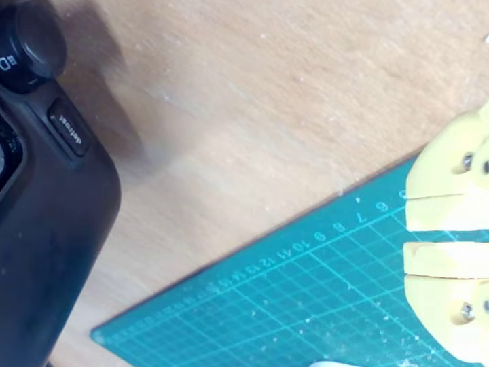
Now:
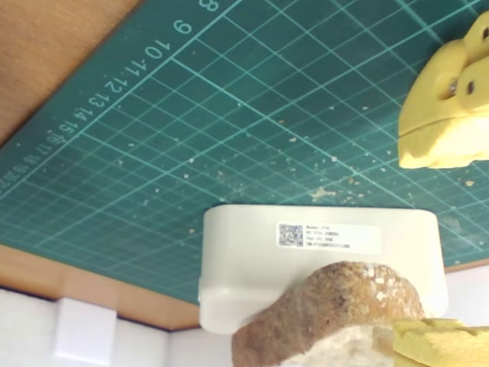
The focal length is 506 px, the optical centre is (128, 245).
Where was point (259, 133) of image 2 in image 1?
[362, 309]
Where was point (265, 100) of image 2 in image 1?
[368, 287]
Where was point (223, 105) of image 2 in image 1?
[338, 285]
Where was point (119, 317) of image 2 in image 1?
out of view
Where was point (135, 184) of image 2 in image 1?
[259, 332]
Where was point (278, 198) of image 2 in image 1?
[372, 363]
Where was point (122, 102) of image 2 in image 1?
[268, 272]
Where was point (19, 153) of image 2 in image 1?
[182, 295]
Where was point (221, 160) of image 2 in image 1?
[330, 324]
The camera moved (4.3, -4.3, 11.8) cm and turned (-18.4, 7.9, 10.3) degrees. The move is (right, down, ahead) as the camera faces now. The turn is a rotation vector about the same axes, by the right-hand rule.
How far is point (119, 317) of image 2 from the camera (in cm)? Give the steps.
Match in image 1: out of view, so can't triangulate
Depth by eye ≈ 63.1 cm
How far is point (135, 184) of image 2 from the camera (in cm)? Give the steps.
Match in image 1: (259, 332)
Lens distortion: small
Corrected for the turn = (259, 332) rotated by (18.4, -7.9, -10.3) degrees = (185, 150)
Shift in x = 185 − 135 = 50 px
Pixels from centre = 185 − 128 = 57 px
Depth = (focal length × move right − pixels from centre × move ahead) / shift = (506 × 4.3 − 57 × 11.8) / 50 = (2175.8 − 672.6) / 50 = 1503.2 / 50 = 30.1 cm
